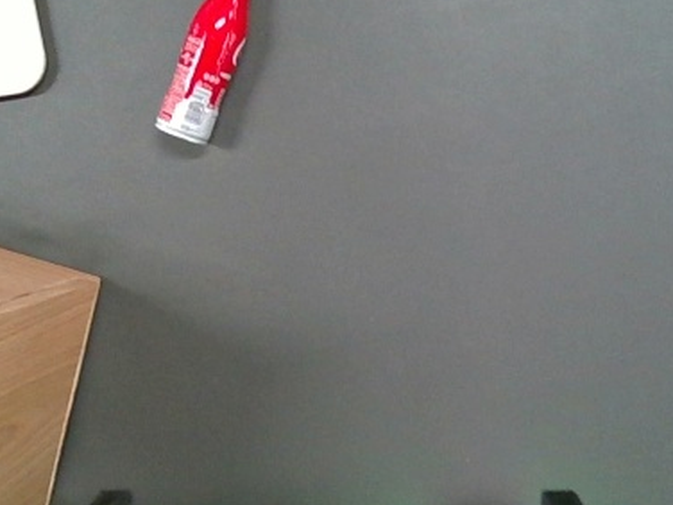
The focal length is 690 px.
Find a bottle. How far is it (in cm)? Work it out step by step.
Pixel: (215, 38)
Endpoints: (189, 33), (241, 52)
Span in the image = √((241 - 189)² + (52 - 33)²) = 55 px
Physical span ≈ 5.1 cm
Depth = focal length · physical span / span in the image = 690 · 5.1 / 55 = 64.0 cm
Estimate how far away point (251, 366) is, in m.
0.726
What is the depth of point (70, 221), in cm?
71.0
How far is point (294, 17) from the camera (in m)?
0.678
